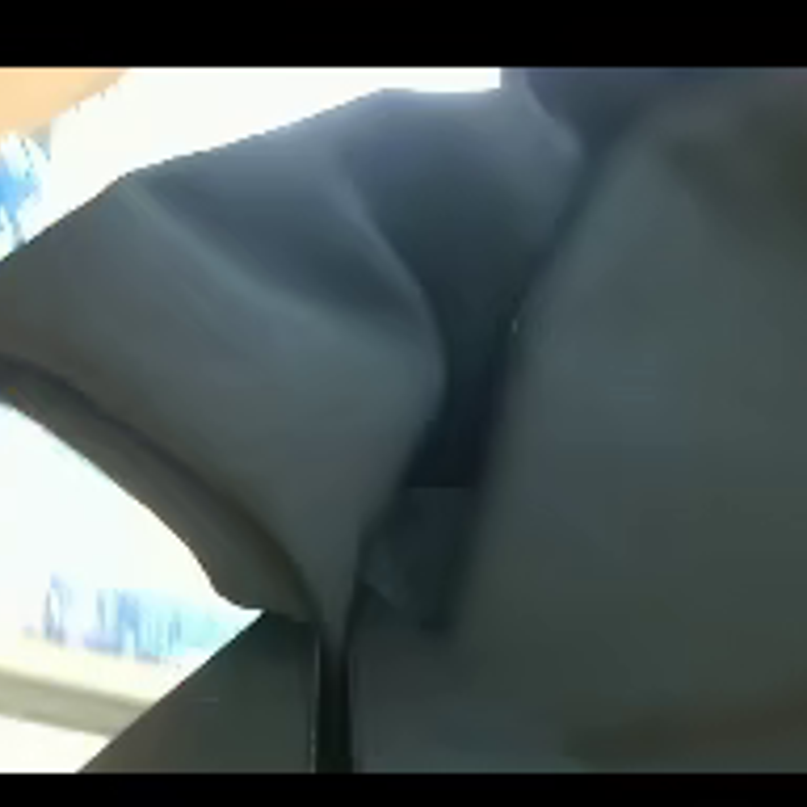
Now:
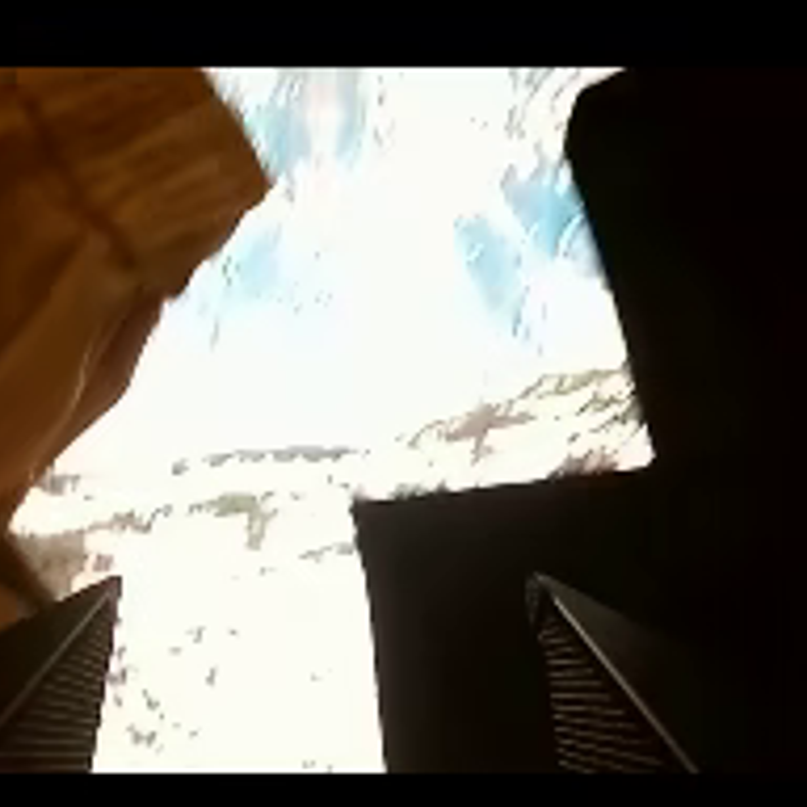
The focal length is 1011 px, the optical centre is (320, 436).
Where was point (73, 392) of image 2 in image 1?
out of view
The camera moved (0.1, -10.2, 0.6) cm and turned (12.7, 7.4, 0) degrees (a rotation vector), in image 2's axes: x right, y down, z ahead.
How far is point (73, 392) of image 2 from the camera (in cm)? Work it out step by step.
Same point in image 1: out of view, so can't triangulate
Estimated depth ≈ 28.3 cm
